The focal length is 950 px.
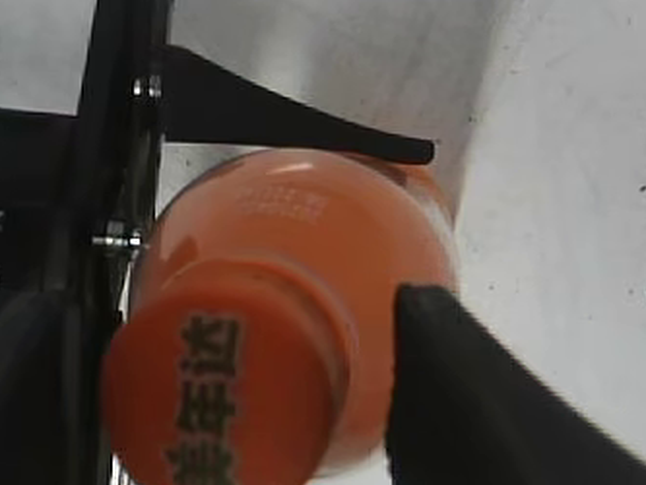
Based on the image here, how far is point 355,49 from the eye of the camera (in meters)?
0.344

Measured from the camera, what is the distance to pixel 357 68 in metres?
0.345

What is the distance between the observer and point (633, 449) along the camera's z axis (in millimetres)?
350

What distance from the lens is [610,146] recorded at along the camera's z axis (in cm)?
33.6

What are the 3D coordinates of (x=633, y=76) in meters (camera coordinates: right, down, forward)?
(0.105, -0.057, 0.332)

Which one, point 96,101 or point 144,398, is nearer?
point 144,398

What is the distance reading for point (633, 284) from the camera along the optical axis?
342mm

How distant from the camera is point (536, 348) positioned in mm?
350

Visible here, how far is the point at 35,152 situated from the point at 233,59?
14.4 cm

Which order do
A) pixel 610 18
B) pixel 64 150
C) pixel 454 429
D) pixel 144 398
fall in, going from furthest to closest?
pixel 610 18, pixel 64 150, pixel 144 398, pixel 454 429

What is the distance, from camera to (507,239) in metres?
0.346

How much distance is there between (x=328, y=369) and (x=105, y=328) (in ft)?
0.441

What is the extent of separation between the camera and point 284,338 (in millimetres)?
113

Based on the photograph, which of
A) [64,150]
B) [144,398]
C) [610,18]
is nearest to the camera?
[144,398]

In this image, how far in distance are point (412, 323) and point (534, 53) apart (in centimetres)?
24.7

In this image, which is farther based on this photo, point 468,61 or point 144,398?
point 468,61

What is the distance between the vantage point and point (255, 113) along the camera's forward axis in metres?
0.238

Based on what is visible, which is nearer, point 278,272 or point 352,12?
point 278,272

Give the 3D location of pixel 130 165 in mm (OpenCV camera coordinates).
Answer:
(-50, -20, 242)

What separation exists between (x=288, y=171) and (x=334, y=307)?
0.048m

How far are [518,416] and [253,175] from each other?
87mm

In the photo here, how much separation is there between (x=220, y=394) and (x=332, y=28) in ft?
0.821

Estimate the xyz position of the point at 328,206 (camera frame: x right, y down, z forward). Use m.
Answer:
(0.001, -0.006, 0.158)
